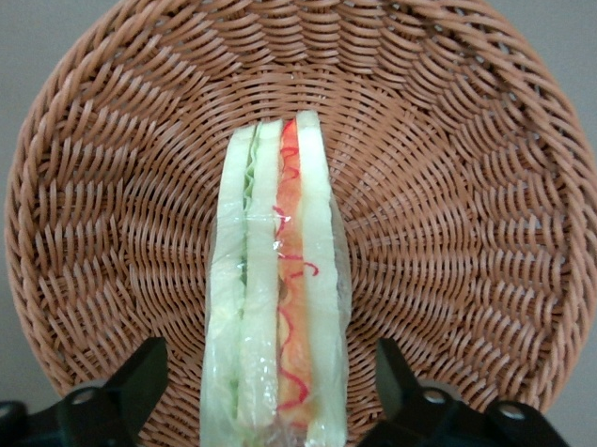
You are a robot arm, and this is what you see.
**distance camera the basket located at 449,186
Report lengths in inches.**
8.1 in

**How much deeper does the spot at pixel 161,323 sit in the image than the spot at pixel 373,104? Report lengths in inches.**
1.3 in

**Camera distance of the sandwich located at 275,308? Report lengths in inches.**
5.1 in

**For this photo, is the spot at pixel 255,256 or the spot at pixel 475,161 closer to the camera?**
The spot at pixel 255,256

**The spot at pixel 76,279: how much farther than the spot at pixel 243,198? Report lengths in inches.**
2.0 in

